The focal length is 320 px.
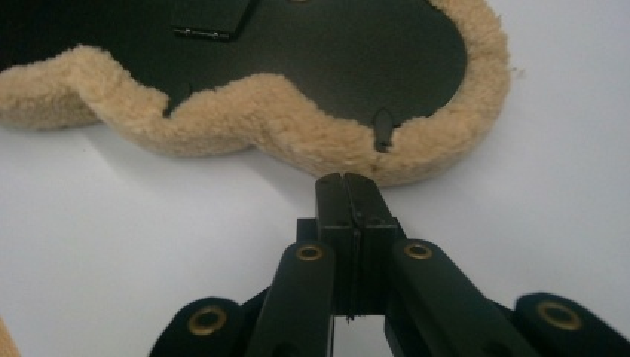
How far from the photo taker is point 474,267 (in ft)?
0.481

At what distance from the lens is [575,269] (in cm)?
14.7

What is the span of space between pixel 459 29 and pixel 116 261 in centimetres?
21.6

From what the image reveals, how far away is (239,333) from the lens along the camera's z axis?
5.4cm

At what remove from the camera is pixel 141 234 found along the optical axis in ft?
0.487

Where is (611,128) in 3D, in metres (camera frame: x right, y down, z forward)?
(0.163, -0.027, 0.176)

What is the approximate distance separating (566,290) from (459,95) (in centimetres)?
10.2

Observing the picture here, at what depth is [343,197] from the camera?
0.093 m

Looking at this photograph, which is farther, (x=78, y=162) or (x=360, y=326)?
(x=78, y=162)

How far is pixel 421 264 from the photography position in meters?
0.067

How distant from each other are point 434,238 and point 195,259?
11.0 centimetres

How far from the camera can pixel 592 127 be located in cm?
17.6

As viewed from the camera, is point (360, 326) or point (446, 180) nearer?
point (360, 326)

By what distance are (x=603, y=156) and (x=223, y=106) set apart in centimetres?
19.7

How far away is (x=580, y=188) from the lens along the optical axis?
163 mm

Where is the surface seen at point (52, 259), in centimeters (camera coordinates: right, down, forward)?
(-11.7, 3.6, 14.4)

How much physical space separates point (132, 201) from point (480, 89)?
0.592 ft

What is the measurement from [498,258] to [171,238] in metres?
0.151

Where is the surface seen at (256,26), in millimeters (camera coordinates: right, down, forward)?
(-34, -89, 188)

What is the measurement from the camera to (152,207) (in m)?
0.154
